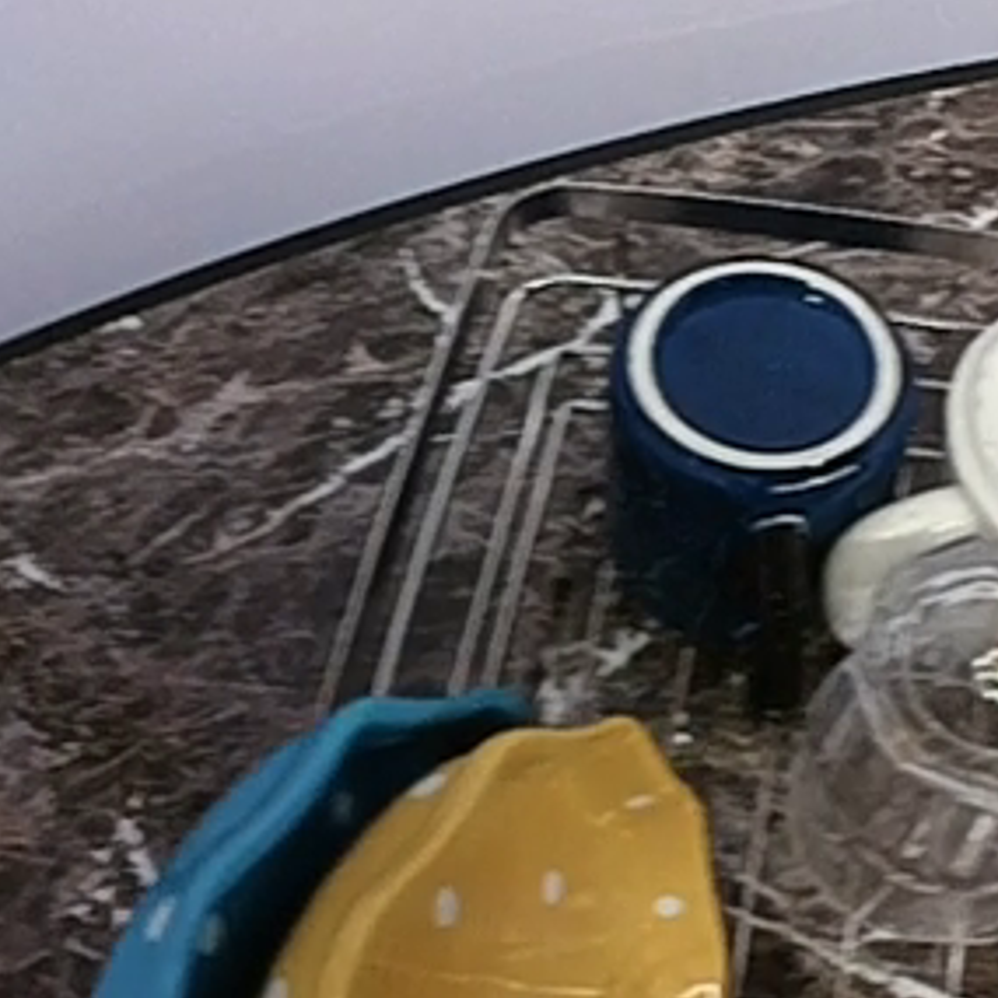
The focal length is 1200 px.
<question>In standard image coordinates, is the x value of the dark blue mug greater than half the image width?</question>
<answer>yes</answer>
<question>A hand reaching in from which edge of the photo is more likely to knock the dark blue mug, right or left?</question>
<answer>right</answer>
